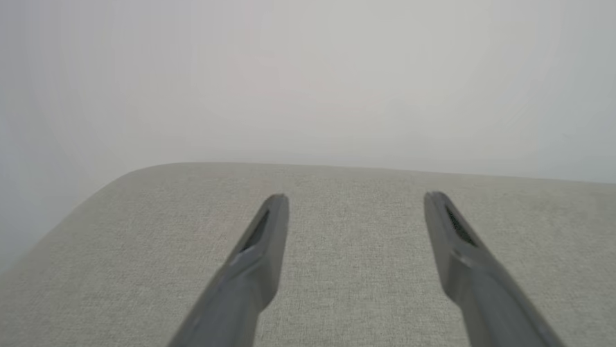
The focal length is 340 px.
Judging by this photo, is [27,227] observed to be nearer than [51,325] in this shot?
No

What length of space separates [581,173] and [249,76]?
69.3 cm

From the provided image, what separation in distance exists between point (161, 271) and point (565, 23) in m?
0.685

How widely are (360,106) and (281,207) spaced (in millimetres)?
541

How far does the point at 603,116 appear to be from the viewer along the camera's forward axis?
1.884 feet

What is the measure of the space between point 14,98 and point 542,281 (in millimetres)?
885

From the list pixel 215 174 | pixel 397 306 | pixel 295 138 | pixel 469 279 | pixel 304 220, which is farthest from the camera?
pixel 295 138

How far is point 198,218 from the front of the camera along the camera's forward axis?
0.393 m

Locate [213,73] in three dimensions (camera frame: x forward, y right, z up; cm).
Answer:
(61.5, -16.4, 17.6)

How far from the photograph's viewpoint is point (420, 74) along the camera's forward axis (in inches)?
22.62

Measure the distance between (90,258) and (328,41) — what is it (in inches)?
17.23

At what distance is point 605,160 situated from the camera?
616 millimetres

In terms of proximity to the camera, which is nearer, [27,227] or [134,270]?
[134,270]

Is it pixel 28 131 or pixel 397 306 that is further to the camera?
pixel 28 131

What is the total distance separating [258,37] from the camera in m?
0.574

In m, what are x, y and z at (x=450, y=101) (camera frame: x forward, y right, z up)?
(0.593, 0.262, 0.132)

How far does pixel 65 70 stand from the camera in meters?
0.647

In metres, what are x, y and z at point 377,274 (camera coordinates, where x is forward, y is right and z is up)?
(0.299, 0.061, -0.088)

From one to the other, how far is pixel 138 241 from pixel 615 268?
46.5 cm

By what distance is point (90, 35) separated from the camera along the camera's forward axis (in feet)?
1.988

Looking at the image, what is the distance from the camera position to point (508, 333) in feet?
0.192

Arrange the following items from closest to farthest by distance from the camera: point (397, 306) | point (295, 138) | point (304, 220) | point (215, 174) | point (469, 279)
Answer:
1. point (469, 279)
2. point (397, 306)
3. point (304, 220)
4. point (215, 174)
5. point (295, 138)

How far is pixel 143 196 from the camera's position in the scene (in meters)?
0.455
